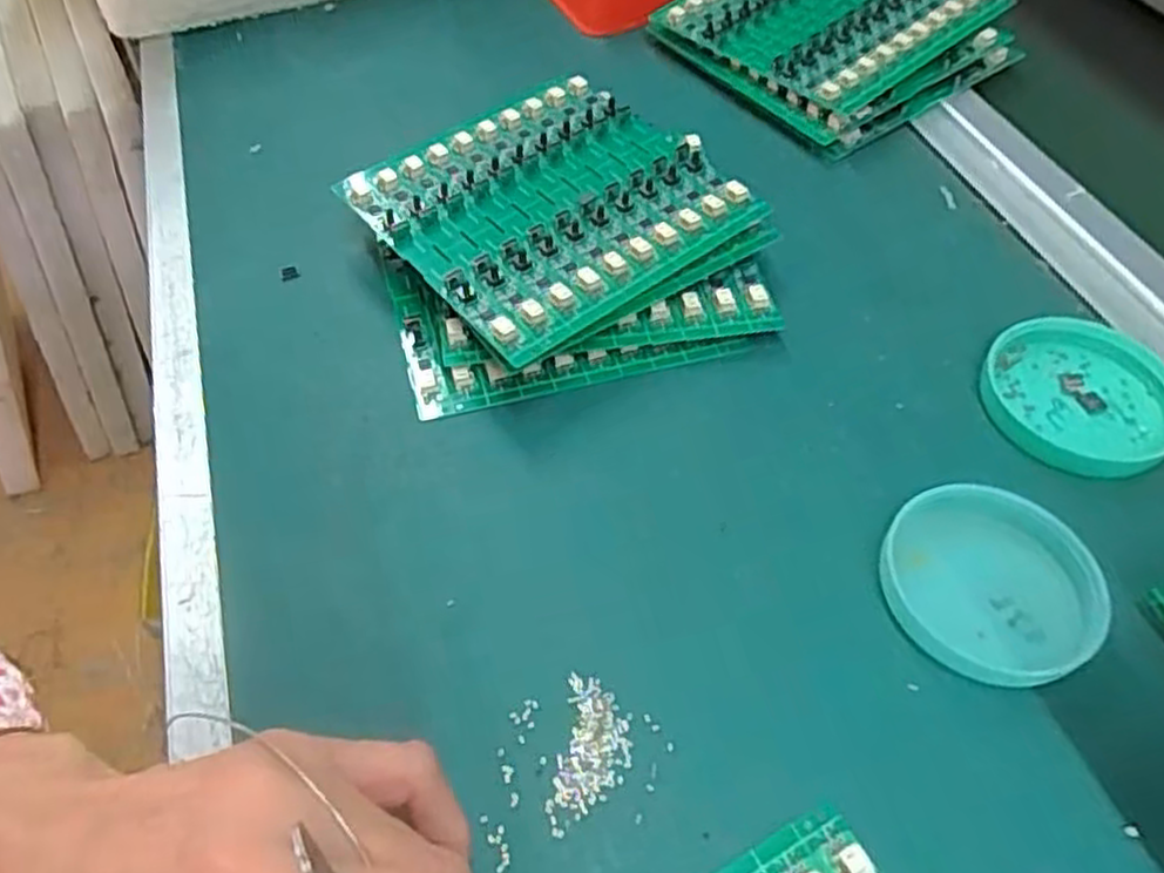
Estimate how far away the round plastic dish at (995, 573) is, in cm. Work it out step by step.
Edge pixels: (880, 586), (1108, 586)
Physical size: about 7.4 cm
Apparent size = 1108 - 880 = 228 px
Focal length: about 880 px
Distance from the camera = focal length * physical size / apparent size = 880 * 7.4 / 228 = 28.6 cm
